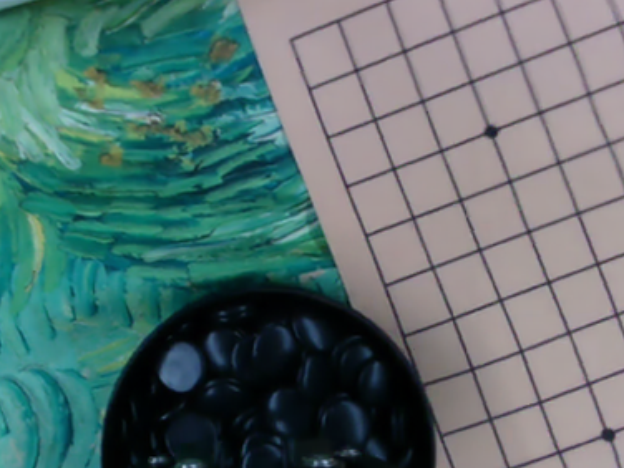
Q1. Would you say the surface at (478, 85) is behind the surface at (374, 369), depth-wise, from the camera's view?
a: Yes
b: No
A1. a: Yes

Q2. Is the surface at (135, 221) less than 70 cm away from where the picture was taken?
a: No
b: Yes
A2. b: Yes

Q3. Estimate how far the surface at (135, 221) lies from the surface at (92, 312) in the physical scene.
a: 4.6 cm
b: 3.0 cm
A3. a: 4.6 cm

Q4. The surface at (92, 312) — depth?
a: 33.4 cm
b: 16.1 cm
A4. a: 33.4 cm

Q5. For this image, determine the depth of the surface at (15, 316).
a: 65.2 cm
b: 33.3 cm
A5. b: 33.3 cm

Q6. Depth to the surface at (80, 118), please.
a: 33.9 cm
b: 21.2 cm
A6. a: 33.9 cm

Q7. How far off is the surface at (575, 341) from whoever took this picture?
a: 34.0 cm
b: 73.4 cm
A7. a: 34.0 cm

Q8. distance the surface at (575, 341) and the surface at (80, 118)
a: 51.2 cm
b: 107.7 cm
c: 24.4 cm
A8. c: 24.4 cm

